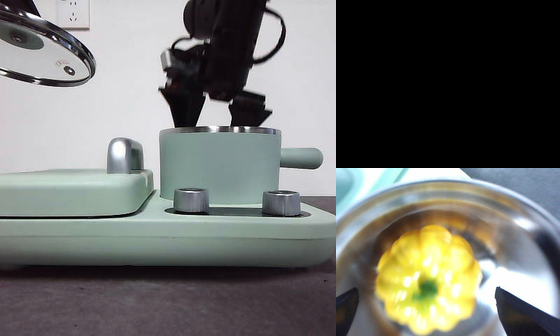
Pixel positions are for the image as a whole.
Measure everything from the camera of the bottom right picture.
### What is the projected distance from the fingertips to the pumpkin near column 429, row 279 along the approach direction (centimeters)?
0.7

